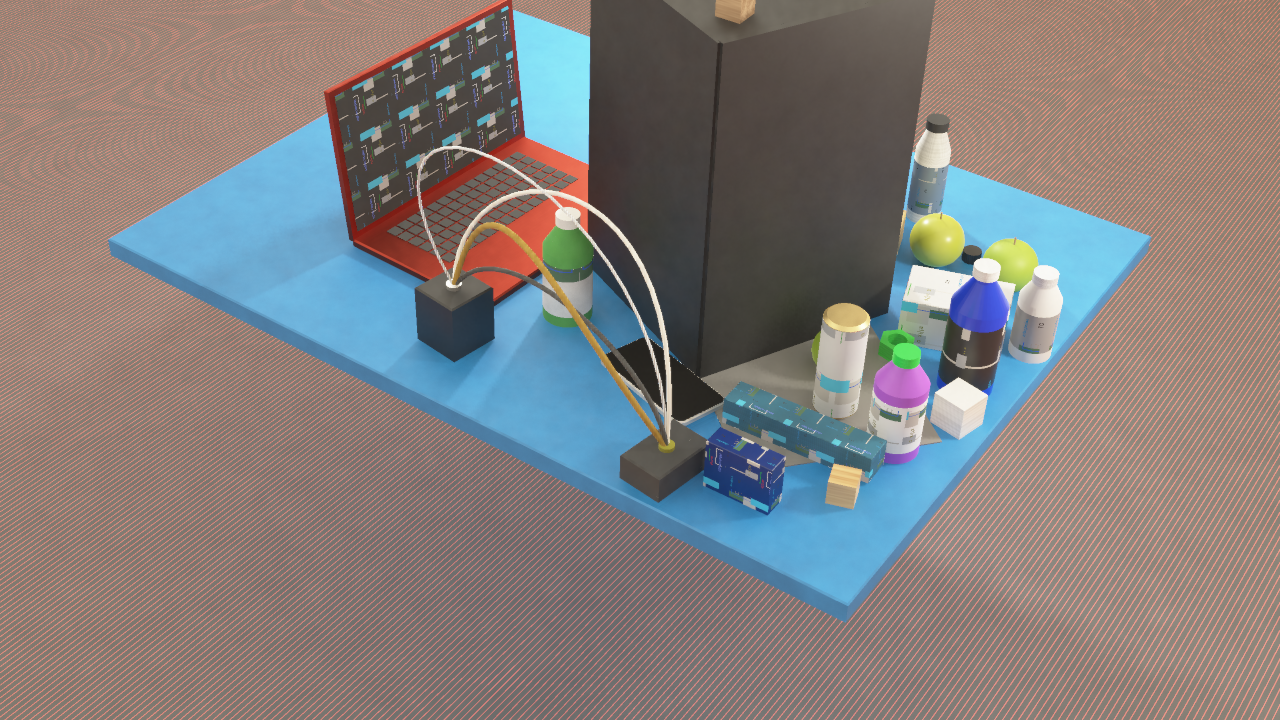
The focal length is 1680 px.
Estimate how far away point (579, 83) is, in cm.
255.6
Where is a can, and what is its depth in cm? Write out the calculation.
Pixel: (840, 360)
Opposite edges: (834, 418), (848, 303)
Span in the image = sqrt((848 - 834)^2 + (418 - 303)^2) = 116 px
Real span: about 14.0 cm
Depth = focal length * real span / span in the image = 1680 * 14.0 / 116 = 202.8 cm
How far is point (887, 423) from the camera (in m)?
1.854
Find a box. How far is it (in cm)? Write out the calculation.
Pixel: (803, 430)
Opposite edges: (724, 398), (882, 464)
Span in the image = sqrt((882 - 724)^2 + (464 - 398)^2) = 171 px
Real span: about 19.4 cm
Depth = focal length * real span / span in the image = 1680 * 19.4 / 171 = 190.6 cm
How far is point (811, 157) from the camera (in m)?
1.884
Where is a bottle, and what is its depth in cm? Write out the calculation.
Pixel: (929, 169)
Opposite edges: (922, 217), (939, 114)
Span in the image = sqrt((939 - 922)^2 + (217 - 114)^2) = 104 px
Real span: about 14.7 cm
Depth = focal length * real span / span in the image = 1680 * 14.7 / 104 = 237.5 cm
